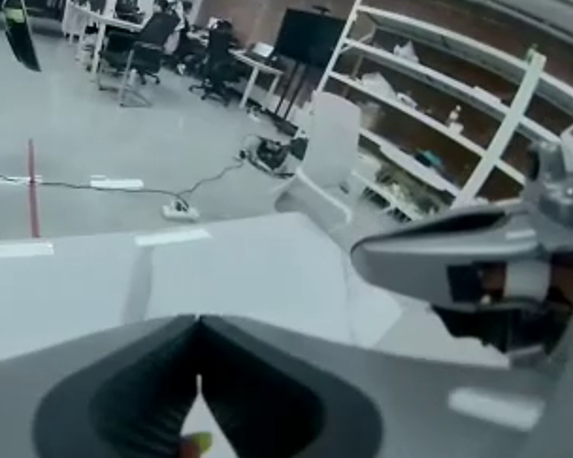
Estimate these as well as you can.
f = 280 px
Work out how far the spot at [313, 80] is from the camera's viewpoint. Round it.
3.8m
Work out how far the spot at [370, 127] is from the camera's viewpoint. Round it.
3.1m
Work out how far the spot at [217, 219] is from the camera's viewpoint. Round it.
1.6m
